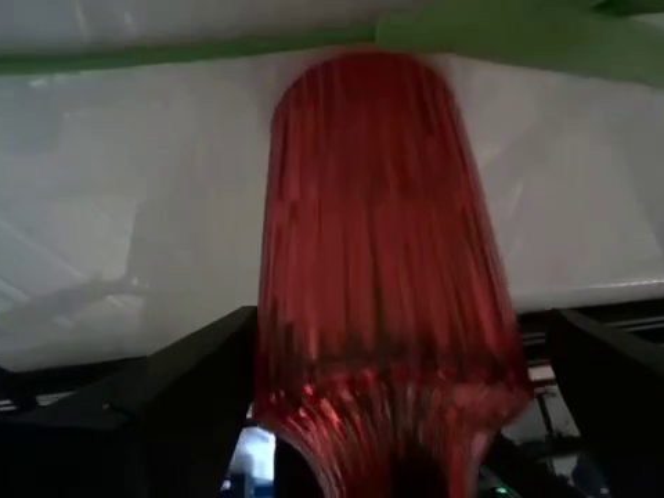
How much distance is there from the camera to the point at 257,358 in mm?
92

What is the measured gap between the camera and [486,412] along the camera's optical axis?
77 mm

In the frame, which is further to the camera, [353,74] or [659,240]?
[659,240]

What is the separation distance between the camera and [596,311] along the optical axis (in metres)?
0.261

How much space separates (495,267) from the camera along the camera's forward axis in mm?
93

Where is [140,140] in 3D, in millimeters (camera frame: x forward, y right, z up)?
(142, -58, 33)

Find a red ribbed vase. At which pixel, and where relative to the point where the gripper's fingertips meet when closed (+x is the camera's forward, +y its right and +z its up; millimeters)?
(375, 263), offset (-22, -11, 17)

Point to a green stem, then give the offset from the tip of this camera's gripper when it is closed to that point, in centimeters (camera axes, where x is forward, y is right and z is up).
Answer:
(148, 57), offset (1.1, -6.6, 6.9)

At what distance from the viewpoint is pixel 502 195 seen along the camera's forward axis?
170mm

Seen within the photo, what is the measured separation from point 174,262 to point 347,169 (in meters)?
0.126

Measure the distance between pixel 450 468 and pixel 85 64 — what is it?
127mm

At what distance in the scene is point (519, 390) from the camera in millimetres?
79

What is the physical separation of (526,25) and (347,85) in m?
0.048

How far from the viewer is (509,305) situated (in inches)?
3.58

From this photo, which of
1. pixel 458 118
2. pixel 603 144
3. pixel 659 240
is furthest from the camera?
pixel 659 240

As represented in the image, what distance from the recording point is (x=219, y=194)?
16.4 centimetres

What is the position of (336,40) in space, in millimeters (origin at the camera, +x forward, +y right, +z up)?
(115, 1, 53)

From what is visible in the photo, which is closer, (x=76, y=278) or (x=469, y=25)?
(x=469, y=25)

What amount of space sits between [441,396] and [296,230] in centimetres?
4.5
